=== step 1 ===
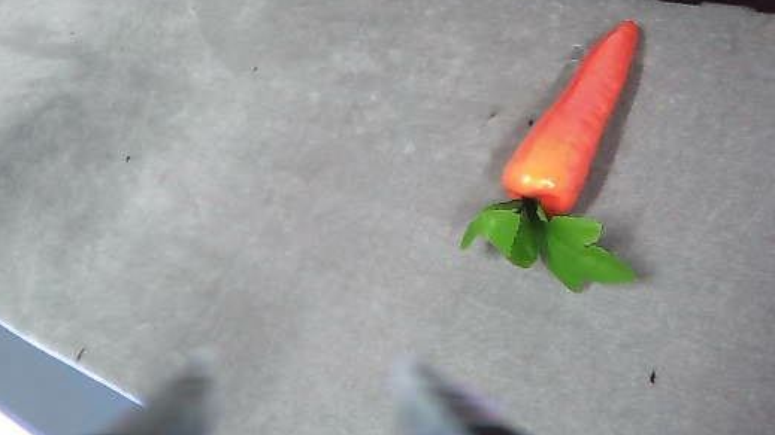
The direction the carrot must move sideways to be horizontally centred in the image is left.
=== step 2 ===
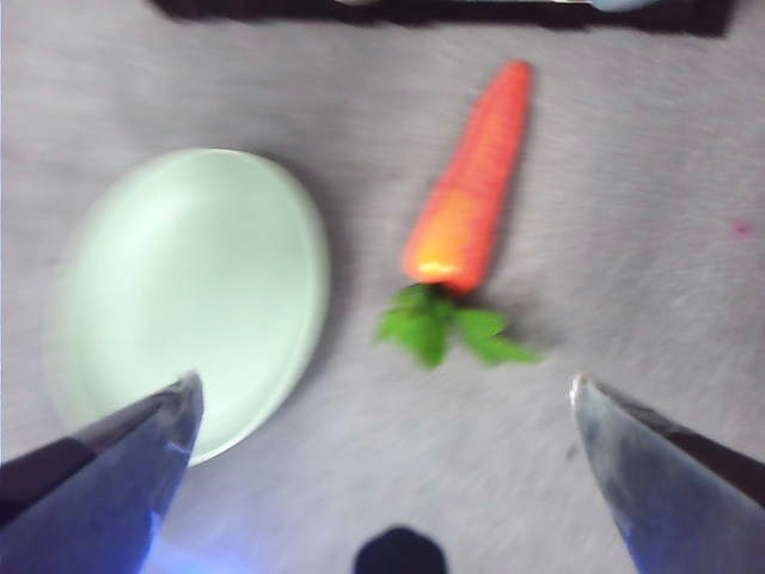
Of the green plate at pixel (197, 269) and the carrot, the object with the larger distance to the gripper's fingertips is the green plate.
